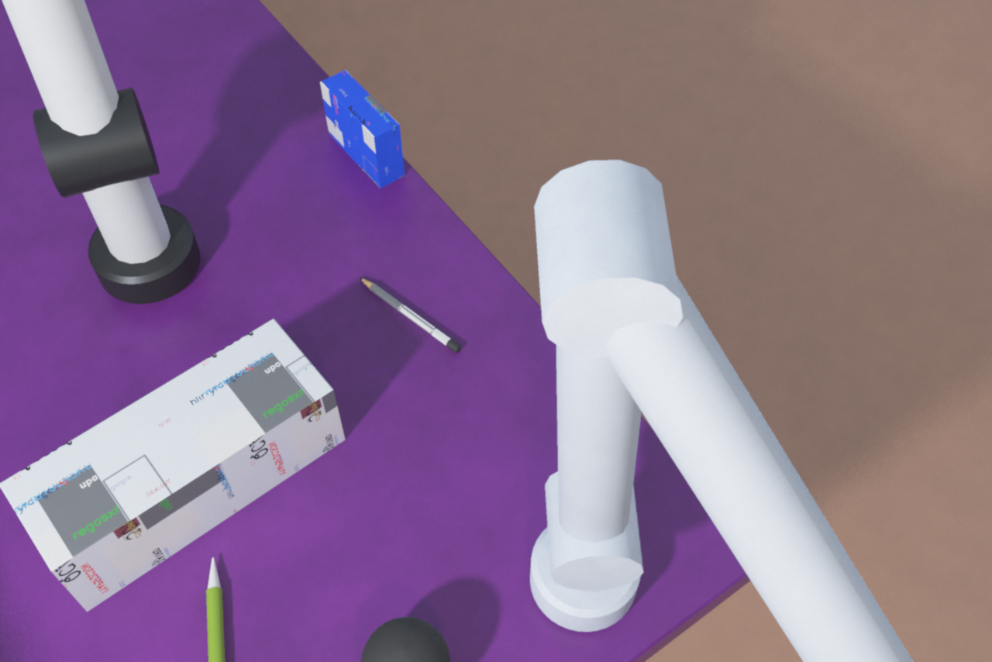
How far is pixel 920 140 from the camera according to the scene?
2154 millimetres

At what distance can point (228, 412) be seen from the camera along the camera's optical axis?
2.415 feet

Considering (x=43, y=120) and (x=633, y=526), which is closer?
(x=633, y=526)

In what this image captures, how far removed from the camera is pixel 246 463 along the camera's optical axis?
2.421ft

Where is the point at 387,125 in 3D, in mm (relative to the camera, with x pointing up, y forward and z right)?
(172, 903, -90)

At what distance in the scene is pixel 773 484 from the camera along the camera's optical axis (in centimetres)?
45.6

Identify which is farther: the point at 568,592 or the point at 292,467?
the point at 292,467

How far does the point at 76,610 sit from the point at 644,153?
160.7 centimetres

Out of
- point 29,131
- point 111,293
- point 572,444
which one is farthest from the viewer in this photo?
point 29,131

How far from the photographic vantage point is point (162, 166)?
96.3 cm

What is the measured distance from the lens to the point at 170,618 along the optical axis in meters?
0.730

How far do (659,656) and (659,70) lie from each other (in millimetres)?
1239

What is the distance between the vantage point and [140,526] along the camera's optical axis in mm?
705

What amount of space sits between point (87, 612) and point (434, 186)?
143.8 cm

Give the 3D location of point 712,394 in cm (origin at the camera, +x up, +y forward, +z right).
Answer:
(-2.6, 44.4, 8.9)

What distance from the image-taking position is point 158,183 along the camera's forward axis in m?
0.952

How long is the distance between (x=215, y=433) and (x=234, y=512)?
76 millimetres
